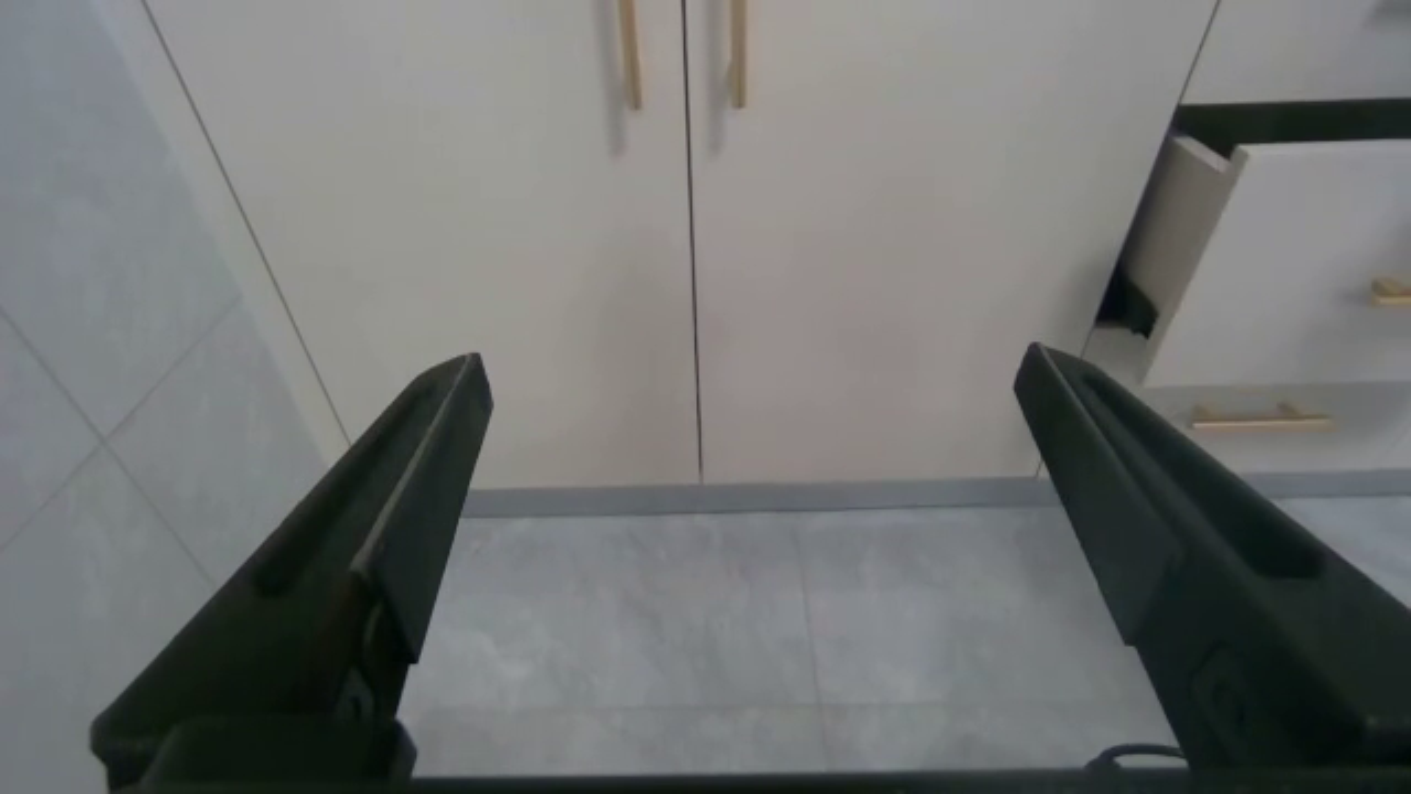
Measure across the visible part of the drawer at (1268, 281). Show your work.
True span ≈ 25.8 cm
Edges: (1265, 107), (1270, 382)
Span in pixels = √((1270 − 1265)² + (382 − 107)²) = 275 px
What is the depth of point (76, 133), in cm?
51.1
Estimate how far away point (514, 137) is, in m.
0.606
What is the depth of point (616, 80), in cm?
57.7
